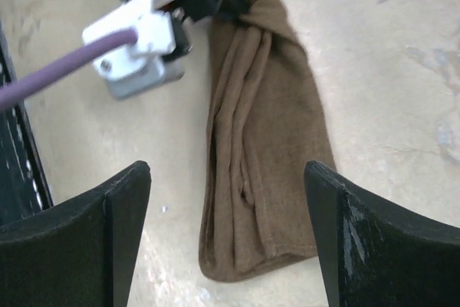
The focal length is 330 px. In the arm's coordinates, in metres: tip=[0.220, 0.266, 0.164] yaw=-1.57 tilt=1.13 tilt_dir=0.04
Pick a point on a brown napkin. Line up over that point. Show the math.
Brown napkin: pixel (266, 127)
Spot straight below the gripper: (242, 187)
Gap right in the picture ≈ 0.022 m
Gap up in the picture ≈ 0.055 m
Picture right, in the arm's axes = (cos(yaw), sin(yaw)) = (cos(-1.57), sin(-1.57)) = (0.001, -1.000)
Picture up, in the arm's axes = (-sin(yaw), cos(yaw)) = (1.000, 0.001)
Move = gap right × picture right + gap up × picture up = 0.022 × (0.001, -1.000) + 0.055 × (1.000, 0.001) = (0.055, -0.022) m
New position = tip + move = (0.220, 0.266) + (0.055, -0.022) = (0.275, 0.244) m
Length of the move = √(0.055² + (-0.022)²) = 0.059 m
Lined up to begin with (within 0.02 m)? 0.059 ≥ 0.02, so no
